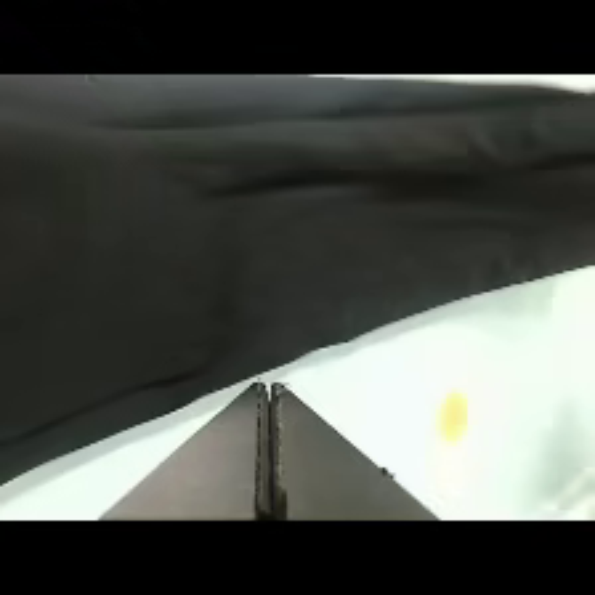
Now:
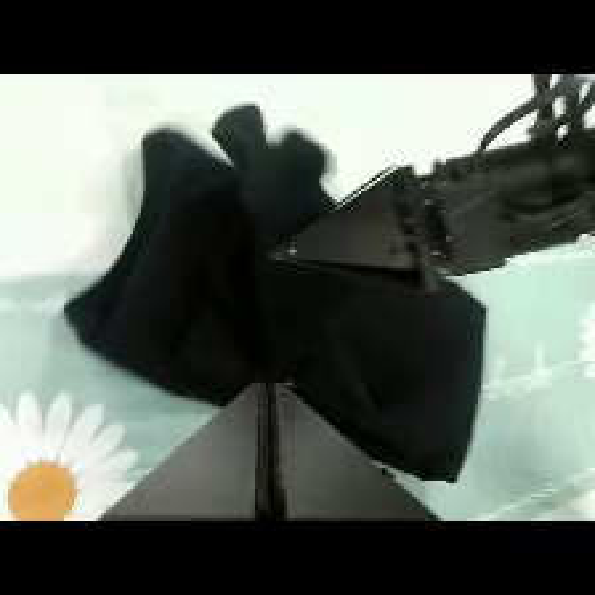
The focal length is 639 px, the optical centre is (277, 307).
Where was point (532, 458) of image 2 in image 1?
[579, 454]
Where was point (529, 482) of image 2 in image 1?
[577, 482]
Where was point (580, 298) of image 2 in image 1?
out of view
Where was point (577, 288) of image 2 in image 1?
out of view
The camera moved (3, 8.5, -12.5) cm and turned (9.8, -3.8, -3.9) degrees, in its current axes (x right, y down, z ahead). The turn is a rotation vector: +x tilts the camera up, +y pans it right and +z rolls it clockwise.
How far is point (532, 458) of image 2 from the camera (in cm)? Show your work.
In image 1: (579, 454)
Lens distortion: small
With the camera's turn undone = (579, 454) rotated by (-9.8, 3.8, 3.9) degrees = (637, 607)
Shift in y = 607 - 458 = 149 px
Pixels from centre = 607 - 307 = 300 px
Depth = (focal length · move down - pixels from centre · move ahead) / shift = (639 · 8.5 - 300 · (-12.5)) / 149 = (5431.5 - (-3750)) / 149 = 9181.5 / 149 = 61.6 cm
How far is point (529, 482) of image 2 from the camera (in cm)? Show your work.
In image 1: (577, 482)
Lens distortion: small
With the camera's turn undone = (577, 482) rotated by (-9.8, 3.8, 3.9) degrees = (636, 640)
Shift in y = 640 - 482 = 158 px
Pixels from centre = 640 - 307 = 333 px
Depth = (focal length · move down - pixels from centre · move ahead) / shift = (639 · 8.5 - 333 · (-12.5)) / 158 = (5431.5 - (-4162.5)) / 158 = 9594 / 158 = 60.7 cm
